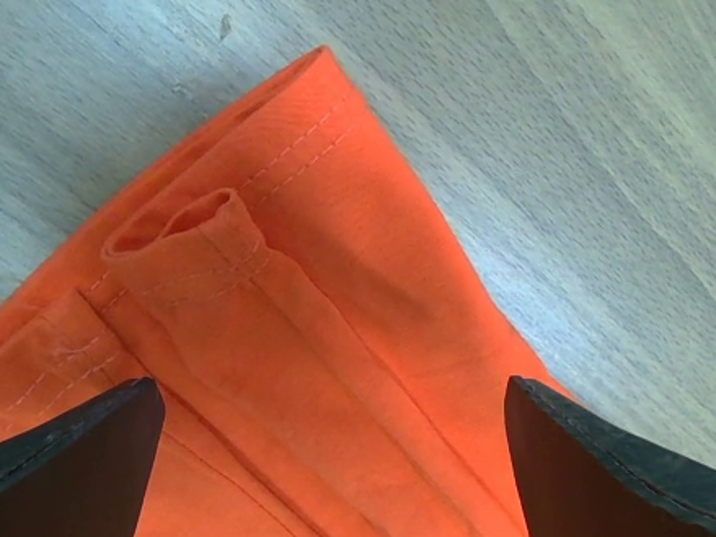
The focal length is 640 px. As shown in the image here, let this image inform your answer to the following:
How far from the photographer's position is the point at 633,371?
0.21 m

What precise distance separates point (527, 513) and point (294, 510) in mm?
78

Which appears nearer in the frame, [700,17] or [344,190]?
[344,190]

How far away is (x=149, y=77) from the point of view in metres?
0.15

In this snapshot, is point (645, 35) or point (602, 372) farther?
point (602, 372)

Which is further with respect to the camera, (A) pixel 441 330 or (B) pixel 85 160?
(A) pixel 441 330

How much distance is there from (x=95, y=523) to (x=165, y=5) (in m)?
0.11

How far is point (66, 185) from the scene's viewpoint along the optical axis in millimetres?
153

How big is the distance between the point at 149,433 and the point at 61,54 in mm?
88

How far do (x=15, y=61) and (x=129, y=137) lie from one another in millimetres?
28

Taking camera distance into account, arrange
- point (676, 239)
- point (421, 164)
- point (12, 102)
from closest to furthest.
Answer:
point (12, 102) < point (421, 164) < point (676, 239)

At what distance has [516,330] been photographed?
0.624 ft

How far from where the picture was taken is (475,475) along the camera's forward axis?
0.637ft

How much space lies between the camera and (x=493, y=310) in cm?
18.4

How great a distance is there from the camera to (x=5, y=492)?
3.29 inches

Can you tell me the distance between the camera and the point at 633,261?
0.20m

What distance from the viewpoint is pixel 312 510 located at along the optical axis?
7.24 inches

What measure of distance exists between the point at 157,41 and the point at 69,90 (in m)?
0.02

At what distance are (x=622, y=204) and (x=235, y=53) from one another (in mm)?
118

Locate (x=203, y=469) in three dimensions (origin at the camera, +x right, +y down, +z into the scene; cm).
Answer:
(-4.4, 5.6, 17.5)

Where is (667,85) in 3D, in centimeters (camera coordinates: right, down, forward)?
(8.9, -5.2, 18.7)

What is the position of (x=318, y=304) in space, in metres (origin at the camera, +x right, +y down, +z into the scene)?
(-0.010, 0.010, 0.168)

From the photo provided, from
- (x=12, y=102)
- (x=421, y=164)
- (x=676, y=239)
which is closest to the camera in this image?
(x=12, y=102)
